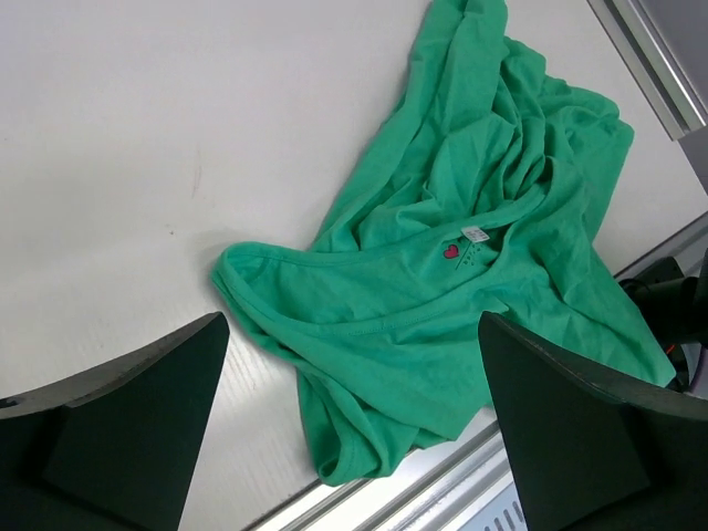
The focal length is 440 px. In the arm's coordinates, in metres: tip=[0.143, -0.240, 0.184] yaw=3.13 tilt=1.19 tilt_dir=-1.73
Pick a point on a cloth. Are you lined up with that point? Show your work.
Cloth: pixel (492, 146)
Spot straight below the gripper: (268, 359)
Error right in the image ≈ 0.191 m
Error up in the image ≈ 0.198 m
Image right, in the arm's axes = (cos(yaw), sin(yaw)) = (cos(3.13), sin(3.13)) = (-1.000, 0.012)
Image up, in the arm's axes = (-sin(yaw), cos(yaw)) = (-0.012, -1.000)
Move = error right · image right + error up · image up = 0.191 · (-1.000, 0.012) + 0.198 · (-0.012, -1.000) = (-0.193, -0.196) m
Goal = tip + move = (0.143, -0.240) + (-0.193, -0.196) = (-0.050, -0.436) m
Distance to move = √((-0.193)² + (-0.196)²) = 0.275 m
Lined up (within 0.02 m)? 0.275 ≥ 0.02, so no
